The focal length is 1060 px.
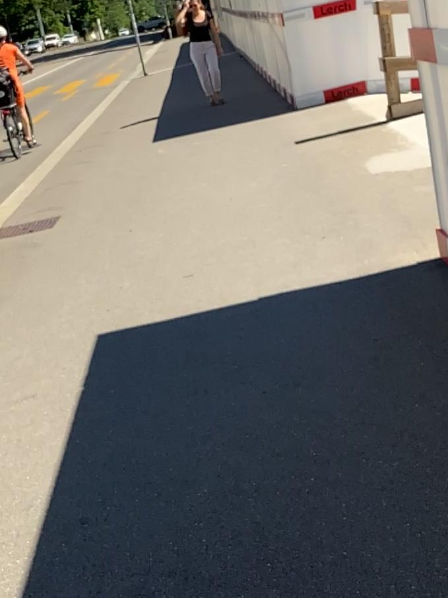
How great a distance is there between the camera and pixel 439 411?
3.53 metres

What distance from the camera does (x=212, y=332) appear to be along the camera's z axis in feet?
15.6

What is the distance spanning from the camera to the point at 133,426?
12.7ft

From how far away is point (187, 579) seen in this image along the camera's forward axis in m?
2.79

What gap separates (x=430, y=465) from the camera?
3164 mm

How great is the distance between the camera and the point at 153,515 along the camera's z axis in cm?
317

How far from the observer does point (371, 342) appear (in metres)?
4.27
